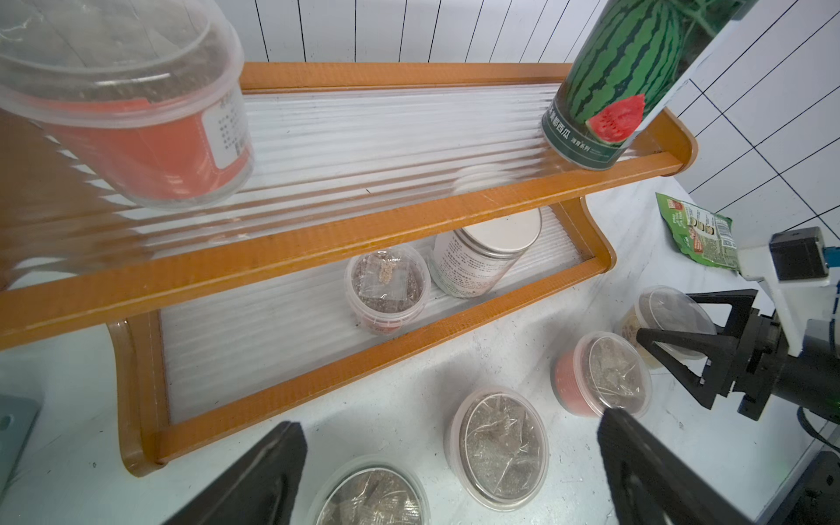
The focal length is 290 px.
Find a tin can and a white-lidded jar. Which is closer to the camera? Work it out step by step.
Tin can: pixel (652, 40), depth ≈ 17.2 cm
White-lidded jar: pixel (477, 252), depth ≈ 24.4 cm
Comparison: 17.2 < 24.4
Closer: tin can
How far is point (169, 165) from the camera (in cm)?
11.9
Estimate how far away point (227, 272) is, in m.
0.132
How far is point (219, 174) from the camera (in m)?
0.139
